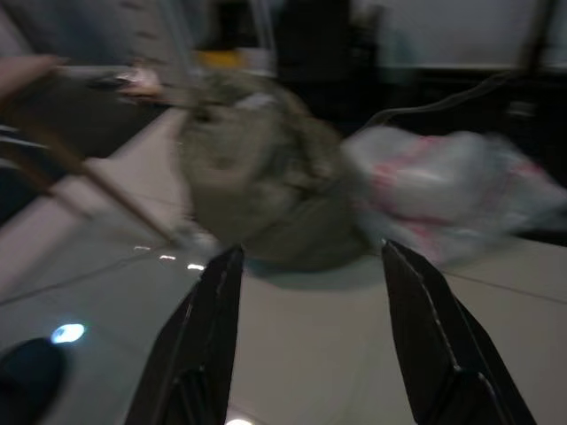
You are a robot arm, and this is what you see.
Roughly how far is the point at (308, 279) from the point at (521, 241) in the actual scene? Roughly 55.1 cm.
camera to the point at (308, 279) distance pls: The camera is 99.8 cm from the point at (308, 279).
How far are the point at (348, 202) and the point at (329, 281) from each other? Around 22.6 cm, point to point.
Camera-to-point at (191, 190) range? Somewhere near 87.2 cm.
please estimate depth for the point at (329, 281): Roughly 97.7 cm from the viewpoint.
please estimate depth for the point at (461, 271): It's 88.1 cm away.
